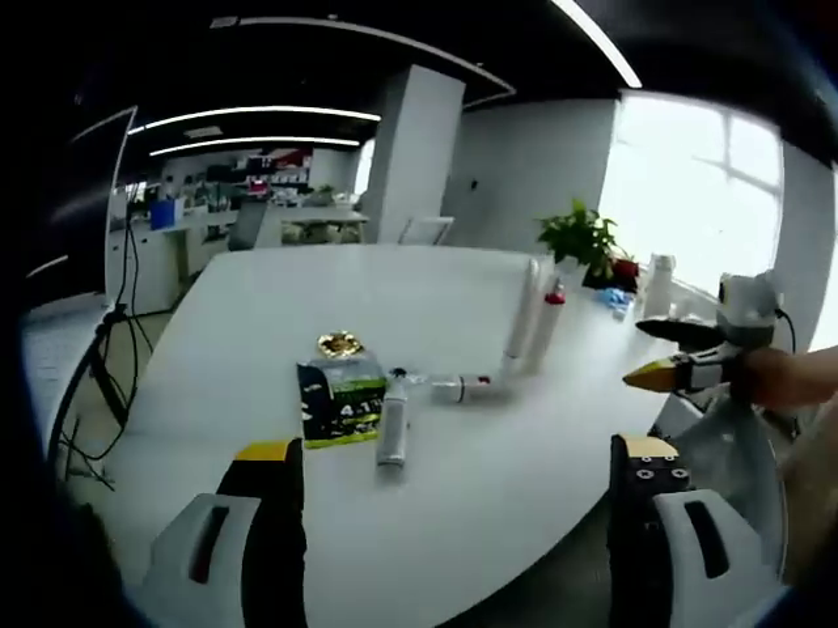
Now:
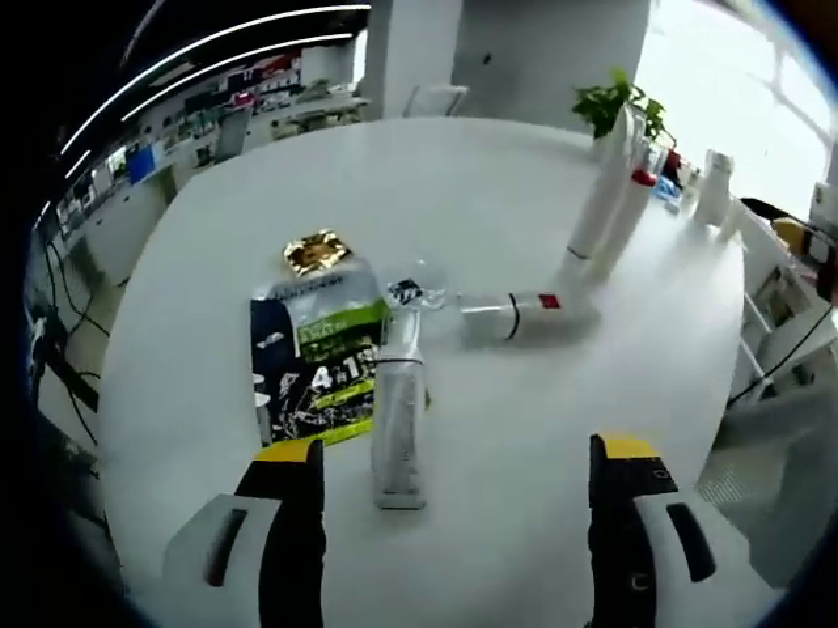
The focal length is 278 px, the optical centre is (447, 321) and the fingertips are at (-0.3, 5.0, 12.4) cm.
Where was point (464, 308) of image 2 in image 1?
[434, 382]
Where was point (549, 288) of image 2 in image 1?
[486, 374]
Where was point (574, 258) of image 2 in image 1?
[507, 357]
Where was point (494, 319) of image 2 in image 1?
[450, 389]
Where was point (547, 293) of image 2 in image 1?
[484, 376]
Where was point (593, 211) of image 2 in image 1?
[518, 325]
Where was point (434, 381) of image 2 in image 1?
[414, 418]
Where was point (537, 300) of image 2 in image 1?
[477, 380]
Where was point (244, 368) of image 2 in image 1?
[292, 399]
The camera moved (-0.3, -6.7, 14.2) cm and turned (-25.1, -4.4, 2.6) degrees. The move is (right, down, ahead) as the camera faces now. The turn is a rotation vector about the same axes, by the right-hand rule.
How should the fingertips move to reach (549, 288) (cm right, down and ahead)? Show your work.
Same point in image 1: (486, 374)
Lens distortion: too large to triangulate
Depth by eye ≈ 25.5 cm
Right of the camera ≈ 9.8 cm
Down from the camera ≈ -3.2 cm
From the fingertips = (right, down, depth) - fingertips = (9.8, -3.2, 25.5) - (-0.3, 5.0, 12.4) = (10.1, -8.2, 13.1) cm
If I closed now, would that point be between the fingertips? no
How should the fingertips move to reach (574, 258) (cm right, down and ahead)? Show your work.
Same point in image 1: (507, 357)
Lens distortion: too large to triangulate
Depth by eye ≈ 24.7 cm
Right of the camera ≈ 12.4 cm
Down from the camera ≈ -6.2 cm
From the fingertips = (right, down, depth) - fingertips = (12.4, -6.2, 24.7) - (-0.3, 5.0, 12.4) = (12.7, -11.2, 12.3) cm
If I closed now, would that point be between the fingertips? no
